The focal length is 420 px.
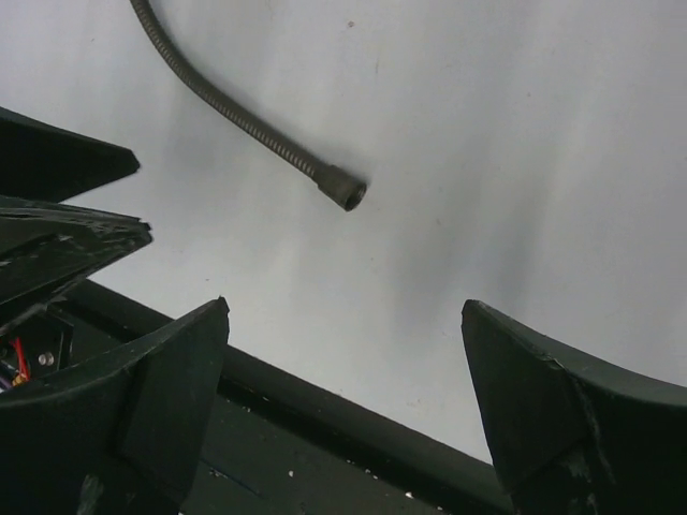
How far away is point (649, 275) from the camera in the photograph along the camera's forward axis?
21.9 cm

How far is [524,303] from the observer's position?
9.60 inches

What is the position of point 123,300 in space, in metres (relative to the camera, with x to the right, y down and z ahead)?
(-0.203, 0.037, 0.378)

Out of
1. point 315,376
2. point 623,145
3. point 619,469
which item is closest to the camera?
point 619,469

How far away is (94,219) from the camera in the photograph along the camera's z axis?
16.5 cm

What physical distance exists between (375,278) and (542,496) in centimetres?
19.8

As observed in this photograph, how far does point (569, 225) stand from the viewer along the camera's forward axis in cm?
23.2

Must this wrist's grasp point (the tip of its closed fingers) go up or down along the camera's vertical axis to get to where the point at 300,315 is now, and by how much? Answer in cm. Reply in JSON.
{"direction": "down", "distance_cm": 2.3}

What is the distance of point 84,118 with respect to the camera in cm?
38.5

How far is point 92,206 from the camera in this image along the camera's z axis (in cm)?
38.7

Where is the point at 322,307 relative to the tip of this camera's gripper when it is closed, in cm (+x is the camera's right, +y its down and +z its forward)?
(-1.7, 1.6, 14.7)

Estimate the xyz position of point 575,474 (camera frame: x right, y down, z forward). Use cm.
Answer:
(4.0, 3.8, 7.3)

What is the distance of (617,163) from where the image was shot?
0.728ft

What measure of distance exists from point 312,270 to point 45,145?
0.168 meters

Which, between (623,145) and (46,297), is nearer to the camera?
(46,297)

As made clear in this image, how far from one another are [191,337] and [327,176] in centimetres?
18.0

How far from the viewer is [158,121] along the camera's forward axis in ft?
1.147

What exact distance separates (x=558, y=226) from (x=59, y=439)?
9.46 inches

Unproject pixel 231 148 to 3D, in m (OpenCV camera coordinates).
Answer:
(-0.090, -0.086, 0.321)

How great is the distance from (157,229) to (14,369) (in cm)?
24.2

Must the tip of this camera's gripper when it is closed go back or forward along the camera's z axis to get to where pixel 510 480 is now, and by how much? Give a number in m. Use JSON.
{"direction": "back", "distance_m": 0.046}

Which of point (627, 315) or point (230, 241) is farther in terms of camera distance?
point (230, 241)

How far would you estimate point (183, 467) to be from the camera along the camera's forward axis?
4.35 inches

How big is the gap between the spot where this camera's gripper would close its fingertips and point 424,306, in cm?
12.8

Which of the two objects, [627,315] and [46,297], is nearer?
[46,297]

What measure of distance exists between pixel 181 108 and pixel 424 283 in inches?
9.47

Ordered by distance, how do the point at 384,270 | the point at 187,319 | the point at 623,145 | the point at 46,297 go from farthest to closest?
the point at 384,270
the point at 623,145
the point at 46,297
the point at 187,319
